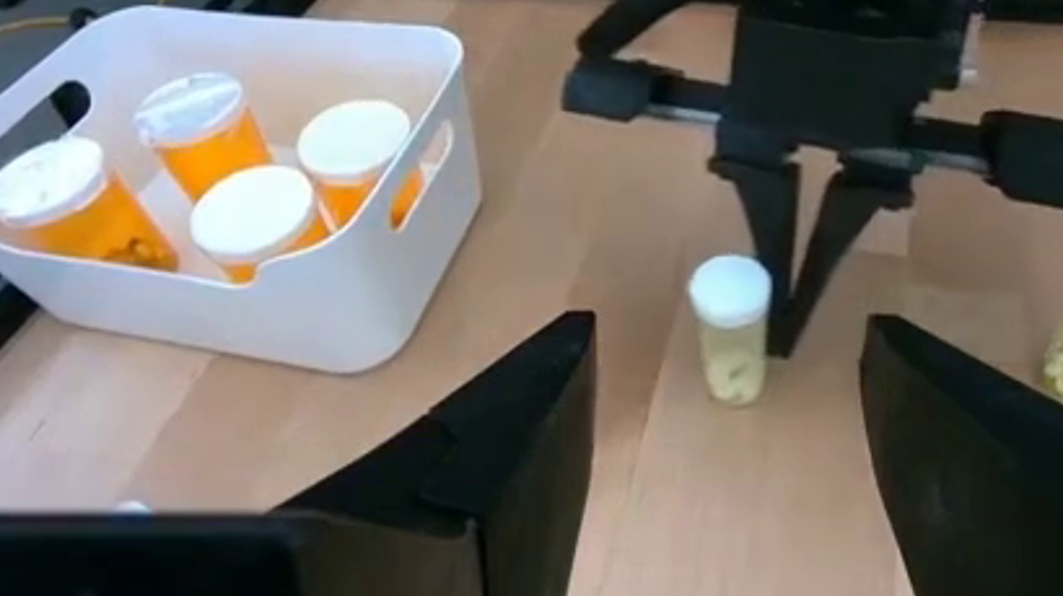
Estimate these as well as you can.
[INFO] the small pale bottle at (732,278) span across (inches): 0.9
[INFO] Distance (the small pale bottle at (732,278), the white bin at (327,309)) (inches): 5.9
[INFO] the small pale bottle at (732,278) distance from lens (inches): 11.0
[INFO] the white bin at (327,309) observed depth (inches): 12.2
